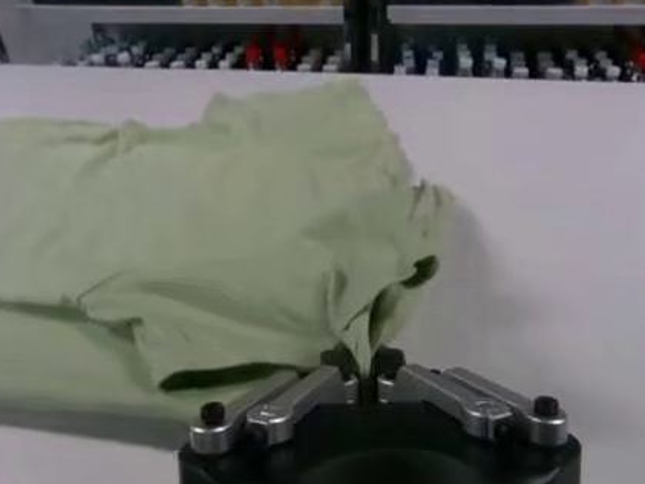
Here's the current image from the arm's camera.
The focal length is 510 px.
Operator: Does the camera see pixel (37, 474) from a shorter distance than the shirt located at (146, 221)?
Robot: yes
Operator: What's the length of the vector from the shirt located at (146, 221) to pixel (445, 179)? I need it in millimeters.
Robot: approximately 233 millimeters
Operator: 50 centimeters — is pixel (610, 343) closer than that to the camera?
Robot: yes
